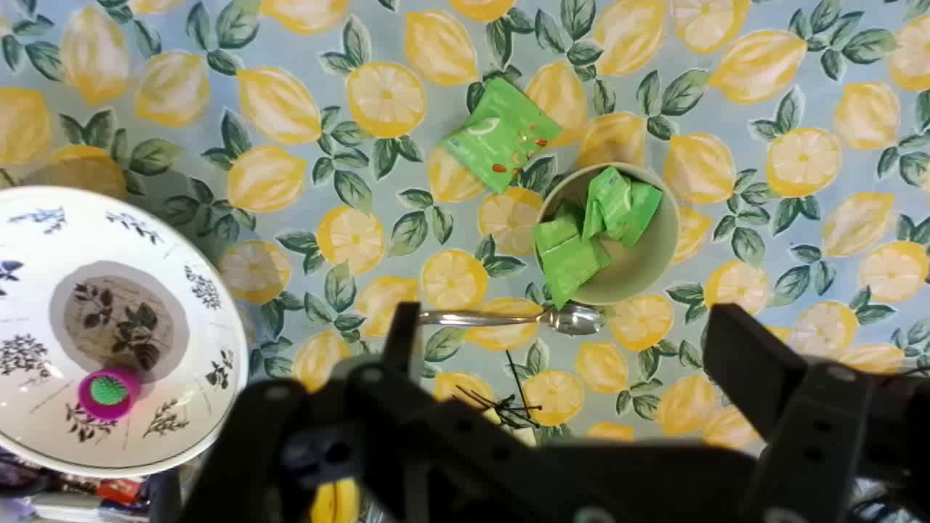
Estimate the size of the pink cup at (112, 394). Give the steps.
True size ≈ 5.8 cm
Edges: (92, 373), (129, 411)
Apparent size = √((129 - 92)² + (411 - 373)²) = 53 px
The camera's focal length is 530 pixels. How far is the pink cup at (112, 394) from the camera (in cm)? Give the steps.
Distance = focal length × true size / apparent size = 530 × 5.8 / 53 = 58.0 cm
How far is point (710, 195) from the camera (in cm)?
57.6
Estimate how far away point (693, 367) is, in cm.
64.6
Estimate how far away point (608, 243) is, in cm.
58.4
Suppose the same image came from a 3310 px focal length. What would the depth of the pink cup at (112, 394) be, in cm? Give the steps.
Distance = focal length × true size / apparent size = 3310 × 5.8 / 53 = 362.2 cm
